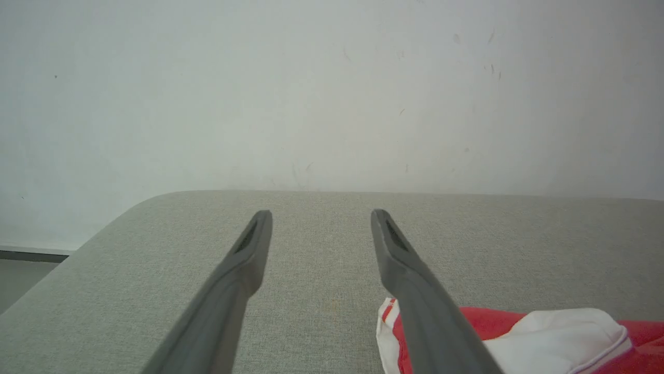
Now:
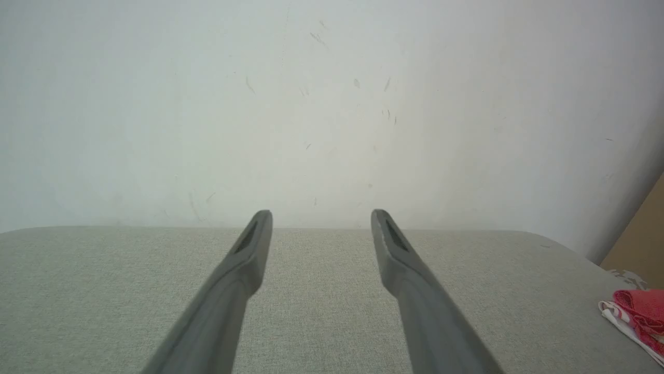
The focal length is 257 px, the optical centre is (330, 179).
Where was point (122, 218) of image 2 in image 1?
[238, 183]
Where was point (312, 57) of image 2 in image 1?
[407, 16]
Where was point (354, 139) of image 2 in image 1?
[450, 100]
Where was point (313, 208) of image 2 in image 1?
[404, 174]
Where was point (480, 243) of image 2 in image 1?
[604, 209]
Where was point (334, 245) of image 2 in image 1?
[436, 205]
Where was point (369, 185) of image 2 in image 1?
[465, 149]
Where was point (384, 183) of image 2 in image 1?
[483, 146]
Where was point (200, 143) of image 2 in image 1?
[301, 114]
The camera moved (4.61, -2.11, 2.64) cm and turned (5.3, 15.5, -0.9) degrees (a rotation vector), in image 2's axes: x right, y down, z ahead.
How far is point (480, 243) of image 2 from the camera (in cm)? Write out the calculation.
Same point in image 1: (604, 209)
Lens distortion: too large to triangulate
Depth by eye ≈ 43.3 cm
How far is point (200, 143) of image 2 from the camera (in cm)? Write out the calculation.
Same point in image 1: (301, 114)
Lens distortion: small
With the camera's turn undone = (301, 114) rotated by (-5.3, -15.5, 0.9) degrees = (229, 134)
Shift in x = 229 − 200 = 29 px
Pixels from centre = 229 − 330 = -101 px
Depth = (focal length × move right − pixels from centre × move ahead) ÷ shift = (257 × 4.61 − (-101) × 2.64) ÷ 29 = (1184.77 − (-266.64)) ÷ 29 = 1451.41 ÷ 29 = 50.0 cm
